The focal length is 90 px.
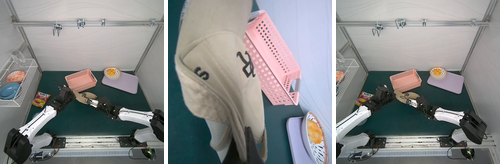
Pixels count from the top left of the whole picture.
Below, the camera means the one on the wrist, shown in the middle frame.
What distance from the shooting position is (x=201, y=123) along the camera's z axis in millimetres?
182

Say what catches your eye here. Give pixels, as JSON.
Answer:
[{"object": "monogram", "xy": [246, 64]}]

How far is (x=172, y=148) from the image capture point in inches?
5.54

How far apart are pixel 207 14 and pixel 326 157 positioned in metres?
0.67

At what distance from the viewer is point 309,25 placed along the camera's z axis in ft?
1.56

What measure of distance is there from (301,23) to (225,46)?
0.55 m

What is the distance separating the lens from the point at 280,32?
21.81 inches

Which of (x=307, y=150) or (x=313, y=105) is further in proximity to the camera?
(x=313, y=105)

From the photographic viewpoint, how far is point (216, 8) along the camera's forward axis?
7.9 cm

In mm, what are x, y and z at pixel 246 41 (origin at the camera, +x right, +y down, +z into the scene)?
(-10, -111, 268)

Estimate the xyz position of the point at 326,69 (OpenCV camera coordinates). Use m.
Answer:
(0.350, -0.055, 0.470)

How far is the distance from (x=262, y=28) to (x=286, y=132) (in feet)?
1.42

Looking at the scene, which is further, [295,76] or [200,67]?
[295,76]

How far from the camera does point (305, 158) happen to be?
16.44 inches

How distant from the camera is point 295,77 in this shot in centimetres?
43.9

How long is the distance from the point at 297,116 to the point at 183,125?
0.51 m

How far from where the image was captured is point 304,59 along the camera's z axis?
1.682ft

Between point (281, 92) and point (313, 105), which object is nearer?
point (281, 92)
